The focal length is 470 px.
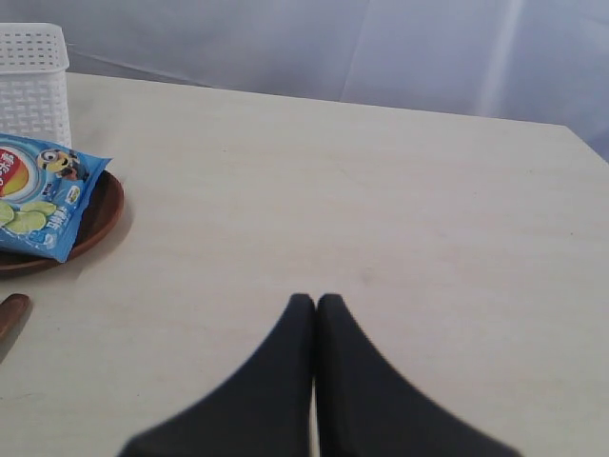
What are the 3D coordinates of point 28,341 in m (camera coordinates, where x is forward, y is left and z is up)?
(0.297, 0.173, -0.083)

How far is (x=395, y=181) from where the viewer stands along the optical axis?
1.690 ft

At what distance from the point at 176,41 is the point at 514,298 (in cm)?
73.8

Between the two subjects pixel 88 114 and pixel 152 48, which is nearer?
pixel 88 114

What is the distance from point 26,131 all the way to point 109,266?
180mm

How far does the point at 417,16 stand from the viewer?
2.650 feet

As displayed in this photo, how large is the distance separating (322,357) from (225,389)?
27 millimetres

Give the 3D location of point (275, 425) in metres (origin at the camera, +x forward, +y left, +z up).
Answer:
(0.061, 0.004, -0.028)

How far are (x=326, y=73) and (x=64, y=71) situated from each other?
525mm

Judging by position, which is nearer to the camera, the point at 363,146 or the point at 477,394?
the point at 477,394

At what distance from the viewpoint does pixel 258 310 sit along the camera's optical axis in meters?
0.342

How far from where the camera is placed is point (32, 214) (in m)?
0.346

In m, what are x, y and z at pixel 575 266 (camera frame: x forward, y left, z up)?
(0.436, -0.250, -0.053)

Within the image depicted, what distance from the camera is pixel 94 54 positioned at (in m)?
0.896

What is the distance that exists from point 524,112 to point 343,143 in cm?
51.0

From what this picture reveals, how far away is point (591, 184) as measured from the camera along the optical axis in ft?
1.854

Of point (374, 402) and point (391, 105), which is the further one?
point (391, 105)

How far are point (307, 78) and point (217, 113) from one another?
33.8 centimetres

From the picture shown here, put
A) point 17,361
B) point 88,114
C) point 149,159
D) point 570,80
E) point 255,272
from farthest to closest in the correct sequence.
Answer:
1. point 570,80
2. point 88,114
3. point 149,159
4. point 255,272
5. point 17,361

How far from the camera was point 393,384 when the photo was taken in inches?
3.01

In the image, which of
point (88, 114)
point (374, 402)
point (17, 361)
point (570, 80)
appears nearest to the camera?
point (374, 402)

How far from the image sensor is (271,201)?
0.454 metres

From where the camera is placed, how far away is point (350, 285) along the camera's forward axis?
0.375 meters
